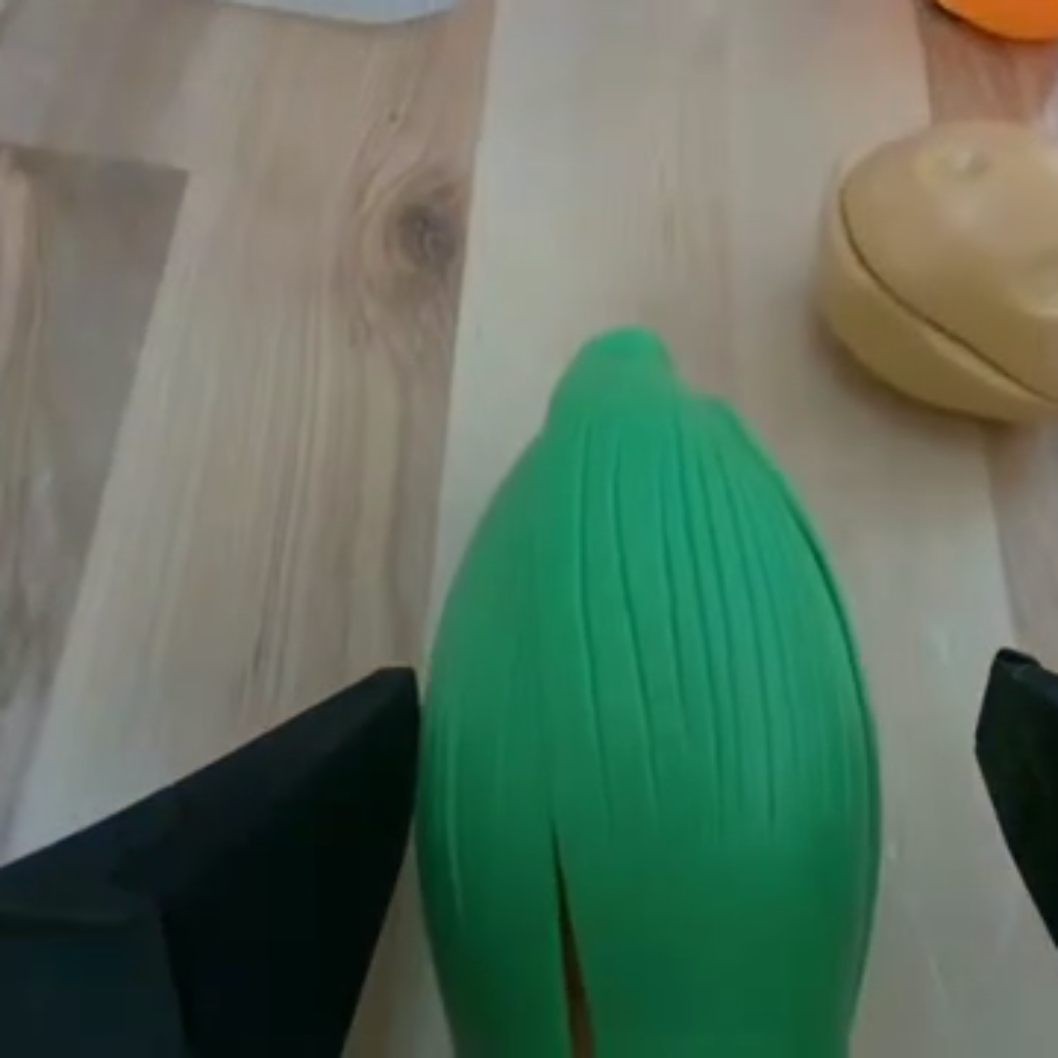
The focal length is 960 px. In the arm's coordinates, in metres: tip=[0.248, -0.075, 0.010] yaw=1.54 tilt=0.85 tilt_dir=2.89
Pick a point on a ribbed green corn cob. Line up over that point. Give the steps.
Ribbed green corn cob: at (650, 750)
Where the gripper would land: (693, 706)
Gap right in the image ≈ -0.011 m
Gap up in the image ≈ -0.011 m
Image right, in the arm's axes = (cos(yaw), sin(yaw)) = (cos(1.54), sin(1.54)) = (0.031, 1.000)
Image up, in the arm's axes = (-sin(yaw), cos(yaw)) = (-1.000, 0.031)
Move = gap right * image right + gap up * image up = -0.011 * (0.031, 1.000) + (-0.011) * (-1.000, 0.031) = (0.011, -0.011) m
Target = tip + move = (0.248, -0.075) + (0.011, -0.011) = (0.259, -0.086) m
Length of the move = sqrt(0.011^2 + (-0.011)^2) = 0.016 m
Lined up before the move (within 0.02 m)? 0.016 < 0.02, so yes
